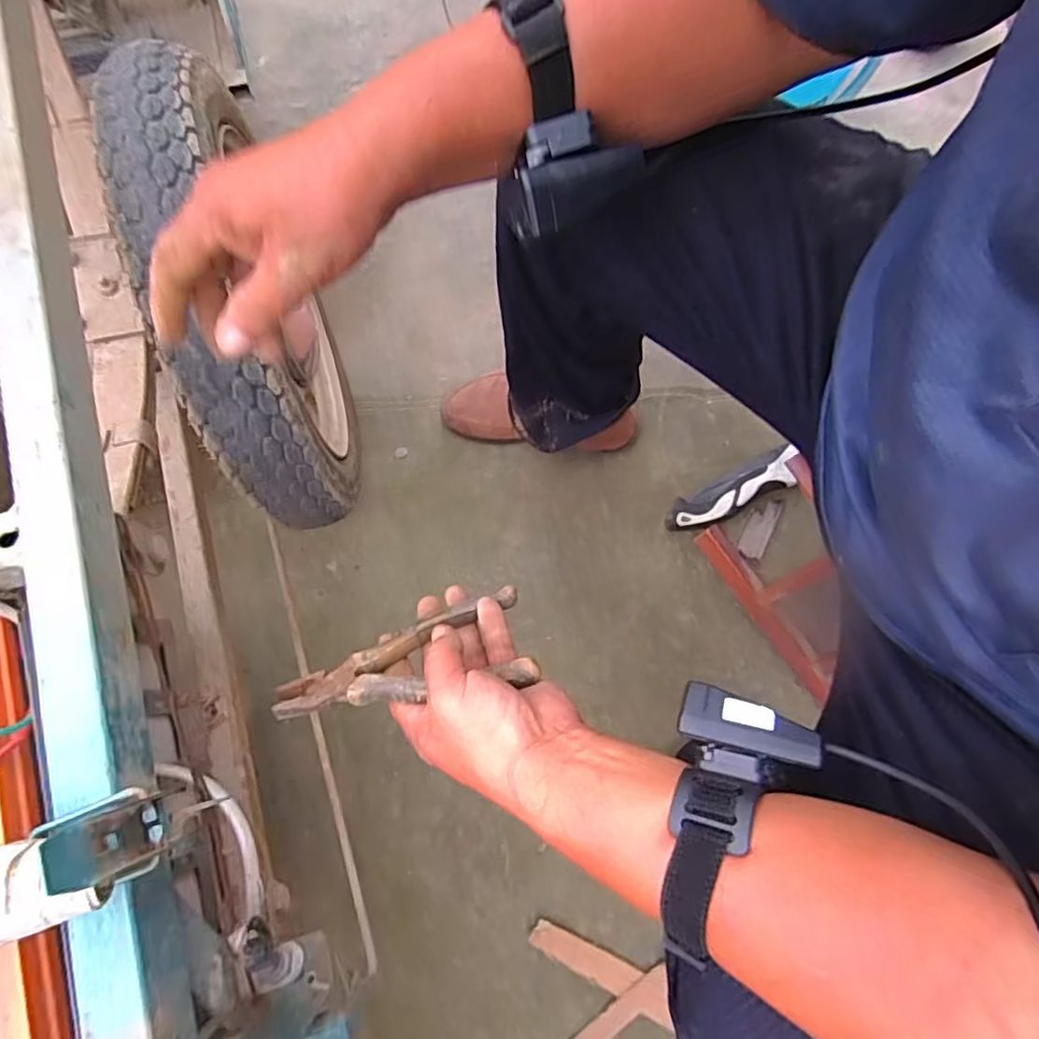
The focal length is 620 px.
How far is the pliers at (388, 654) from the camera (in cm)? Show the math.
Edge pixels: (288, 683), (512, 607)
Real size across the view ≈ 15.4 cm
Size in pixels = √((512 - 288)² + (683 - 607)²) = 237 px
Distance from the camera = focal length × real size / size in pixels = 620 × 15.4 / 237 = 40.3 cm
